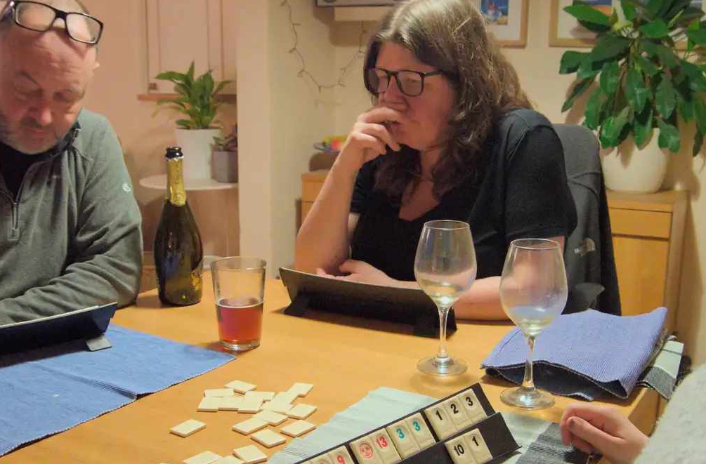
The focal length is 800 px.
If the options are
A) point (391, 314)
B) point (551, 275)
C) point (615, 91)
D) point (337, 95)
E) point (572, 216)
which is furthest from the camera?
point (337, 95)

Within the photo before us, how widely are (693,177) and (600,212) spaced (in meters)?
1.45

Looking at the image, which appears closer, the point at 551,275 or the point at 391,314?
the point at 551,275

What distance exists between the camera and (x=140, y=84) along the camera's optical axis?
13.9ft

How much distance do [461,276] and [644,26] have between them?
2270mm

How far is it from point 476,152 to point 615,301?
0.60 metres

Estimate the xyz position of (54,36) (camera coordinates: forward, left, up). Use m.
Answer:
(1.72, 0.64, 0.42)

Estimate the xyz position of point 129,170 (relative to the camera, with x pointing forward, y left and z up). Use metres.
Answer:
(4.46, 1.24, 0.34)

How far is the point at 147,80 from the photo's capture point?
13.8ft

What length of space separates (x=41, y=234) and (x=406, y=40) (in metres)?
0.95

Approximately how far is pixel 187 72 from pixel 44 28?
2.30 metres

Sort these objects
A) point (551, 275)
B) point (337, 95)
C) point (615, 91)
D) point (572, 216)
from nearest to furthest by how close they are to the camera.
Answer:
point (551, 275) → point (572, 216) → point (615, 91) → point (337, 95)

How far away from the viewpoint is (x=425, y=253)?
1.34 m

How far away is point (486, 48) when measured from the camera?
1.94 meters

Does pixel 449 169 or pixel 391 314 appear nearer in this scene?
pixel 391 314

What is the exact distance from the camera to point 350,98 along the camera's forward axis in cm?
403

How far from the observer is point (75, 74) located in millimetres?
1765

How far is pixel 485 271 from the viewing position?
183 cm

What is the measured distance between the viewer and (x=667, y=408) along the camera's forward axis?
3.05 feet

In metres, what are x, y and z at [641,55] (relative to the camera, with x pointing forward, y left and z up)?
(3.21, -1.14, 0.70)

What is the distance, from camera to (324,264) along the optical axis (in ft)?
6.35

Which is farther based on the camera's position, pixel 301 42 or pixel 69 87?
pixel 301 42

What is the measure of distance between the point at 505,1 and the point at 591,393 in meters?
2.73
